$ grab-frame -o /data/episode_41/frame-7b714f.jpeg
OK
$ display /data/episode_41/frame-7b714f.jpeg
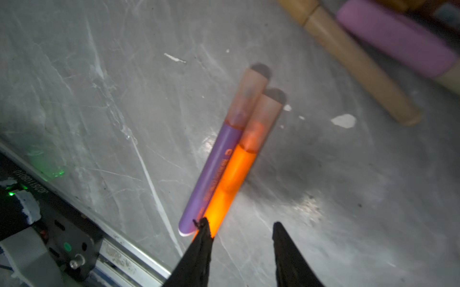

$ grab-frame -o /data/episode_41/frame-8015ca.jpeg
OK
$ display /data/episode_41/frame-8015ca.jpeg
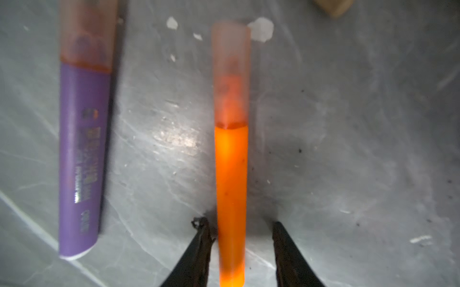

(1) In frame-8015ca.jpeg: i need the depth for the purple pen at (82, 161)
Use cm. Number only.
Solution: 7.2
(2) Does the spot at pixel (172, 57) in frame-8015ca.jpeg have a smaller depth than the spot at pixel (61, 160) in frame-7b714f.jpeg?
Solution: Yes
